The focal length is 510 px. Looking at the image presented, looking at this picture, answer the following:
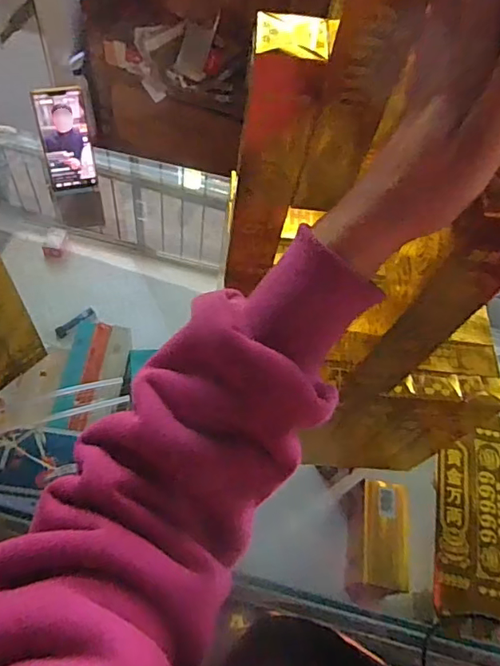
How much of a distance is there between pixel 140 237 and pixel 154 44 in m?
1.415

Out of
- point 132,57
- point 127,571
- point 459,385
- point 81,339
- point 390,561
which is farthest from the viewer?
point 132,57

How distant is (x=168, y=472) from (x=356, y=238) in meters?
0.154

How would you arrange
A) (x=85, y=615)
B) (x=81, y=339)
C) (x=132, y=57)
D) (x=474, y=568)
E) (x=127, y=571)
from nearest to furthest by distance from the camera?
(x=85, y=615), (x=127, y=571), (x=474, y=568), (x=81, y=339), (x=132, y=57)

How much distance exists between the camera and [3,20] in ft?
4.059

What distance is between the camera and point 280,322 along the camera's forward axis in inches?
10.84

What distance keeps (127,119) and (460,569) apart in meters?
1.650

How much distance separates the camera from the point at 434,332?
347 mm

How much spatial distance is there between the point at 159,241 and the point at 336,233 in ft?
8.607

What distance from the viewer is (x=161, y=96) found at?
59.91 inches

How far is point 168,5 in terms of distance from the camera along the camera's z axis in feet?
5.042

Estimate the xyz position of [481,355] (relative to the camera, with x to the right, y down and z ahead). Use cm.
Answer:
(20.5, 1.9, 47.0)

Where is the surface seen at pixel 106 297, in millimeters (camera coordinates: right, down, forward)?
(-278, -69, 964)

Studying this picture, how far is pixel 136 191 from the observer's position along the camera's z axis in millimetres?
2528

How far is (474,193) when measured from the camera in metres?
0.232

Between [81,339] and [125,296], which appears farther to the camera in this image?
[125,296]

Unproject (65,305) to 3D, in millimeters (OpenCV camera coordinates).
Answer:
(-356, -54, 953)

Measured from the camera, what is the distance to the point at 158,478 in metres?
0.269

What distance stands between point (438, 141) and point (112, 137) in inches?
69.10

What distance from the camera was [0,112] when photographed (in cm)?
143.2

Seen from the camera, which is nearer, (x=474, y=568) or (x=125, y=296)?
(x=474, y=568)

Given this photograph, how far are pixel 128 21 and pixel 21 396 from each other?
129.2 cm

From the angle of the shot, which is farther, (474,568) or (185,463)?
(474,568)
